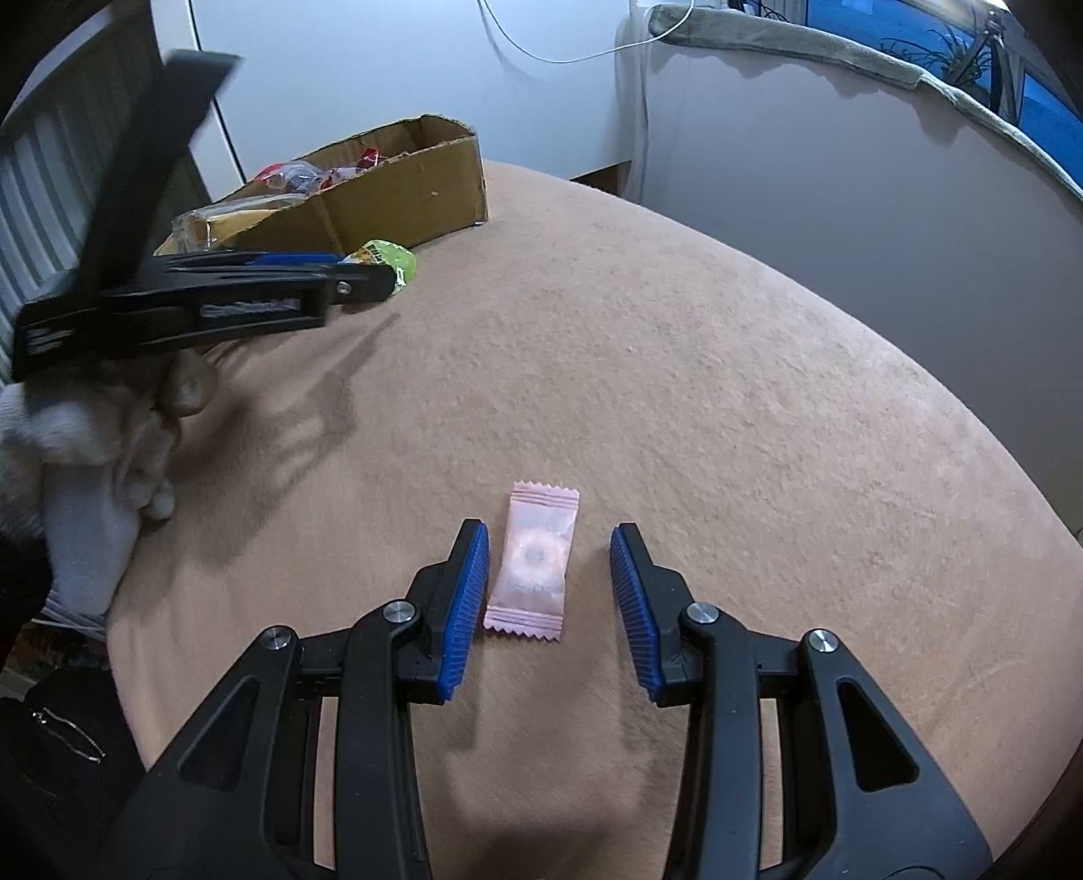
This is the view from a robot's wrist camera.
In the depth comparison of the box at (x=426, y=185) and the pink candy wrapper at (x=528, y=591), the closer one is the pink candy wrapper.
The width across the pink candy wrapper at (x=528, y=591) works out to 1.9 cm.
